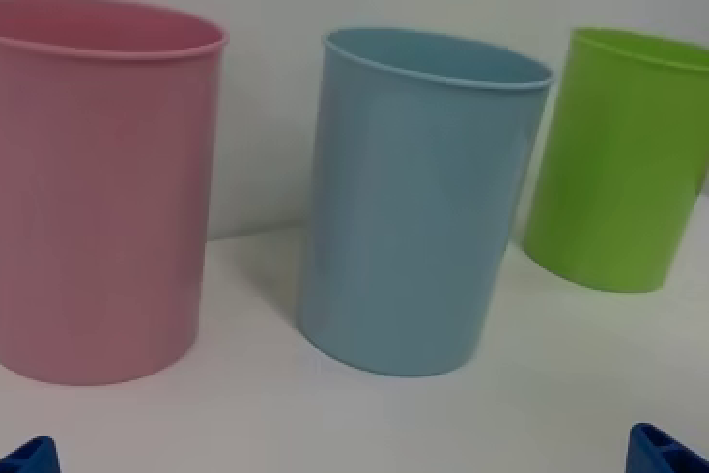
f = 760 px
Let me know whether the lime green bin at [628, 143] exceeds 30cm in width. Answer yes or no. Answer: no
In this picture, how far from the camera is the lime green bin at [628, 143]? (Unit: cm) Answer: 67.6
